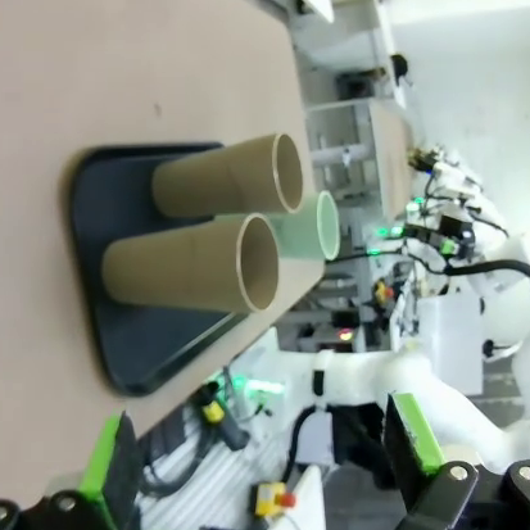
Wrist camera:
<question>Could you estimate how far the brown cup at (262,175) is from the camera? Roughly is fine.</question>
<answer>It's roughly 45 cm from the lens.</answer>
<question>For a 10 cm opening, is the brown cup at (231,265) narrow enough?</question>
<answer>Yes</answer>
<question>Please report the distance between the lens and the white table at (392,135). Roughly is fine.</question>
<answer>Somewhere near 246 cm.</answer>
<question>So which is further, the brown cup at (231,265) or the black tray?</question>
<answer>The black tray, I'd say.</answer>
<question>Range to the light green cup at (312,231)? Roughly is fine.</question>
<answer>Depth: 56 cm.</answer>
